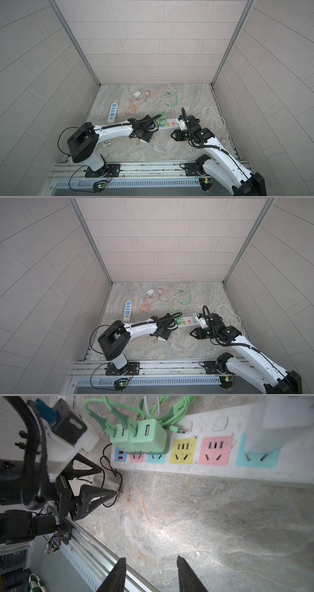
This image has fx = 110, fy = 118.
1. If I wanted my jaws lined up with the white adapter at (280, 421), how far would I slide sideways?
Right: 89 millimetres
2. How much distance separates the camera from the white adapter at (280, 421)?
75 millimetres
